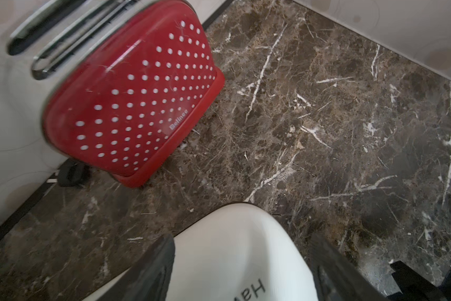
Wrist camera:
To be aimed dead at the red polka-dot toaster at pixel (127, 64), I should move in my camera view up.
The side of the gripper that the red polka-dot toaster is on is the left.
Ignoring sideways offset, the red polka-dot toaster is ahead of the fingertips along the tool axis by 0.156m.
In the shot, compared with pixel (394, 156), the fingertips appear lower.
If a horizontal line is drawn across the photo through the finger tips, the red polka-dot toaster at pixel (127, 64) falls above it.
